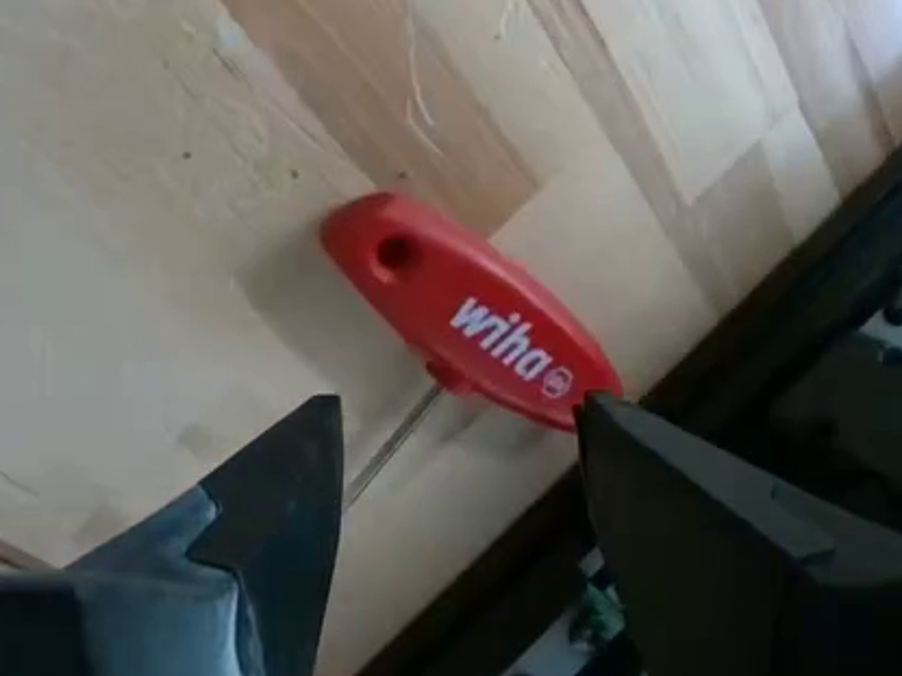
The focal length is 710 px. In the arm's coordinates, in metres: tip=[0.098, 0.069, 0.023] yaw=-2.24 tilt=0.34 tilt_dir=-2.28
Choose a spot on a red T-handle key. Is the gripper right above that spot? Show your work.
Red T-handle key: pixel (472, 322)
Where the gripper would land: (411, 356)
Gap right in the picture ≈ 0.011 m
Gap up in the picture ≈ 0.007 m
Picture right, in the arm's axes = (cos(yaw), sin(yaw)) = (cos(-2.24), sin(-2.24)) = (-0.620, -0.784)
Picture up, in the arm's axes = (-sin(yaw), cos(yaw)) = (0.784, -0.620)
Move = gap right * picture right + gap up * picture up = 0.011 * (-0.620, -0.784) + 0.007 * (0.784, -0.620) = (-0.001, -0.013) m
Goal = tip + move = (0.098, 0.069) + (-0.001, -0.013) = (0.097, 0.056) m
Distance to move = sqrt((-0.001)^2 + (-0.013)^2) = 0.013 m
Lined up (within 0.02 m)? 0.013 < 0.02, so yes
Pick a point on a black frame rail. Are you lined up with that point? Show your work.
Black frame rail: pixel (818, 268)
Where the gripper would land: (411, 356)
Gap right in the picture ≈ 0.103 m
Gap up in the picture ≈ 0.005 m
Picture right, in the arm's axes = (cos(yaw), sin(yaw)) = (cos(-2.24), sin(-2.24)) = (-0.620, -0.784)
Picture up, in the arm's axes = (-sin(yaw), cos(yaw)) = (0.784, -0.620)
Move = gap right * picture right + gap up * picture up = 0.103 * (-0.620, -0.784) + 0.005 * (0.784, -0.620) = (-0.060, -0.084) m
Goal = tip + move = (0.098, 0.069) + (-0.060, -0.084) = (0.038, -0.015) m
Distance to move = sqrt((-0.060)^2 + (-0.084)^2) = 0.103 m
Lined up (within 0.02 m)? 0.103 >= 0.02, so no
